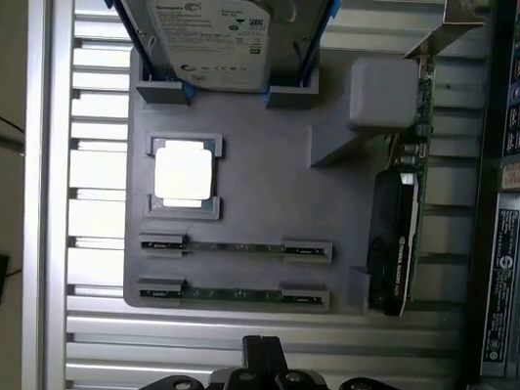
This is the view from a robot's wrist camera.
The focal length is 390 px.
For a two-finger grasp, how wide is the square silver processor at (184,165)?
Just about 4.3 centimeters.
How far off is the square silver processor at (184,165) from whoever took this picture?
About 28.8 centimeters from the camera.
